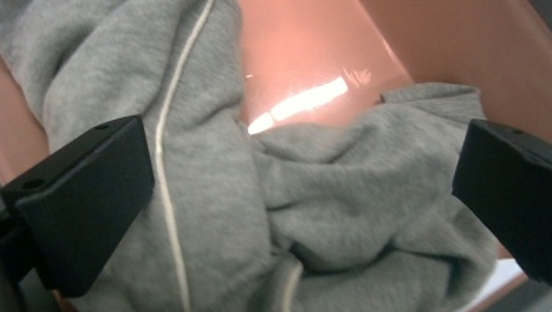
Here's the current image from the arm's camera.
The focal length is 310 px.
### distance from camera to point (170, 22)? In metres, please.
0.112

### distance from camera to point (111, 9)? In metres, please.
0.107

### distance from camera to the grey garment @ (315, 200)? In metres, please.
0.111

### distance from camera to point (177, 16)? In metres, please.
0.115

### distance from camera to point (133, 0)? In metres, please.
0.108

